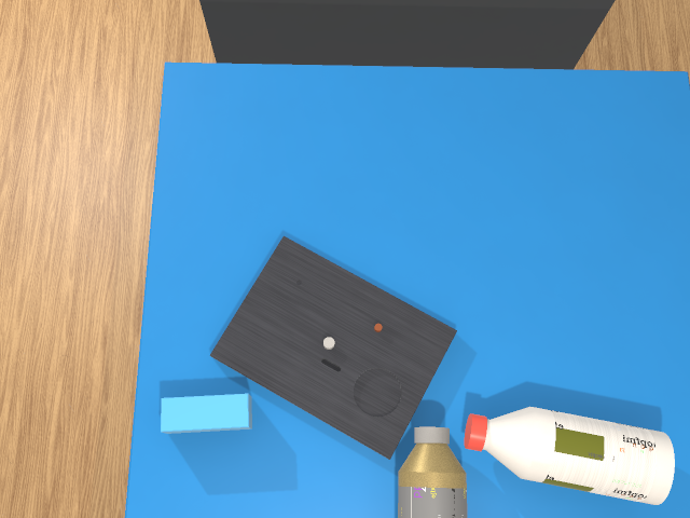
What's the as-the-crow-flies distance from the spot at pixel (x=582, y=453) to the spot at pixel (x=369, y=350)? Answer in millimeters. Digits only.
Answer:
200
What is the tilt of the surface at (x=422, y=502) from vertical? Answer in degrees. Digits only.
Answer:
65
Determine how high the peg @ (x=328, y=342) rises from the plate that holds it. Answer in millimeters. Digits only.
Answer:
8
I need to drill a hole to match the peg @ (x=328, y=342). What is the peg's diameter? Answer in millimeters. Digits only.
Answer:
10
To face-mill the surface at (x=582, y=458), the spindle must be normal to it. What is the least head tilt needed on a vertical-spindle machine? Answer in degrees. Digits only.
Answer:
12
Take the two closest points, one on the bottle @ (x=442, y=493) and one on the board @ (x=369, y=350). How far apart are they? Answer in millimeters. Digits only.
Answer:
11
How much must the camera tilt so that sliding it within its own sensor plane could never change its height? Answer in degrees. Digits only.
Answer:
17
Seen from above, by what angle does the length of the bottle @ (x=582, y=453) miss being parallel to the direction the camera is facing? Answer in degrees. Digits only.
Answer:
83
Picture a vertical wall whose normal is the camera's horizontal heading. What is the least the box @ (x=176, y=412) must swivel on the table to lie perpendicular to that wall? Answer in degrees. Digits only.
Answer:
83
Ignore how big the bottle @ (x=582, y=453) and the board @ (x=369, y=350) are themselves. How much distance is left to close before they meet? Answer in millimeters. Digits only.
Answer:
44
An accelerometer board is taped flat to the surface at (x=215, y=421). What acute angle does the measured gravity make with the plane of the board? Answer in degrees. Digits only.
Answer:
90
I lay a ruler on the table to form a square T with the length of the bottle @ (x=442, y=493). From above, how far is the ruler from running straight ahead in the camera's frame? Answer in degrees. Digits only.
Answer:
88
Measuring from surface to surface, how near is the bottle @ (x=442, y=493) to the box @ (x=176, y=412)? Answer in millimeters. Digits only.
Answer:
133
